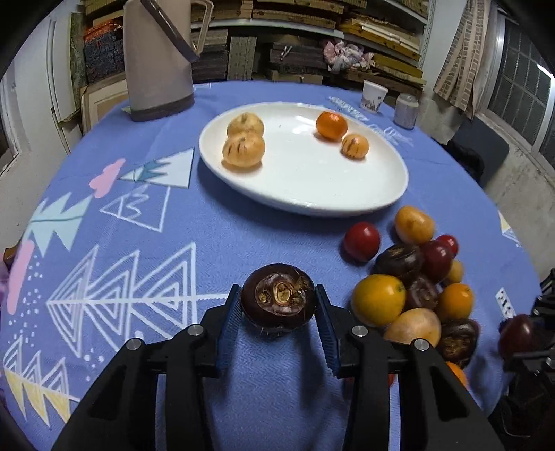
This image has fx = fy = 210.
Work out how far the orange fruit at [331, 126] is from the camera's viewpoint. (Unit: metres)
0.27 metres, roughly.
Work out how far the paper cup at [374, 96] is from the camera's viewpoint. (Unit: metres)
0.44 metres, roughly.
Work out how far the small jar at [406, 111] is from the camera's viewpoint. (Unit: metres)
0.42 metres, roughly.
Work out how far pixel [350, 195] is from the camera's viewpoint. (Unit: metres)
0.22 metres, roughly.
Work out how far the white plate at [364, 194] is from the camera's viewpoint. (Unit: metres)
0.22 metres, roughly.
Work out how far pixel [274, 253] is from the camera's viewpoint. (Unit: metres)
0.17 metres, roughly.
